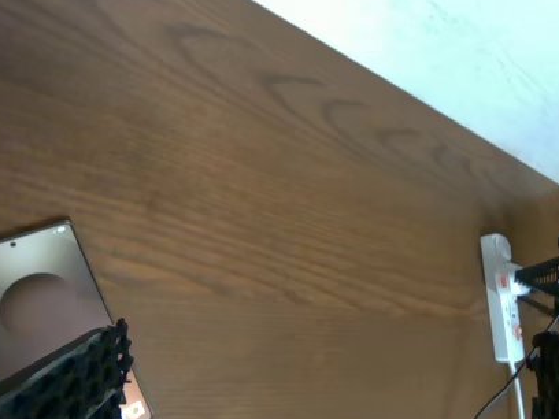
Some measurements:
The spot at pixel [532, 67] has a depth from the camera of 63 centimetres.
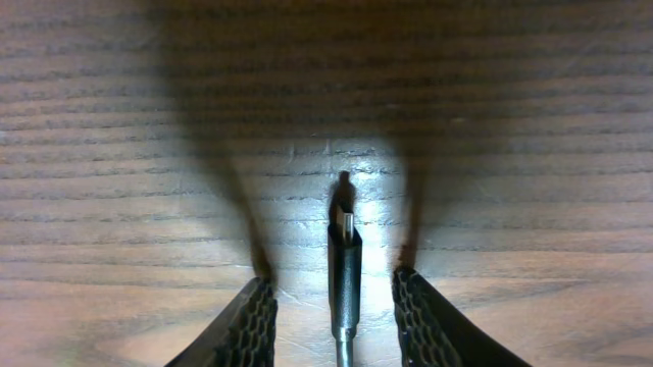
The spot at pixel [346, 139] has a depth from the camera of 7 centimetres.
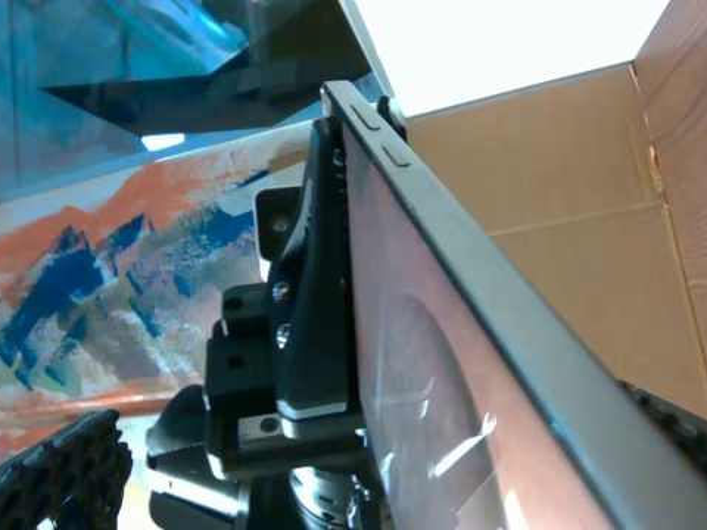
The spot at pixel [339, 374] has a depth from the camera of 13 centimetres.
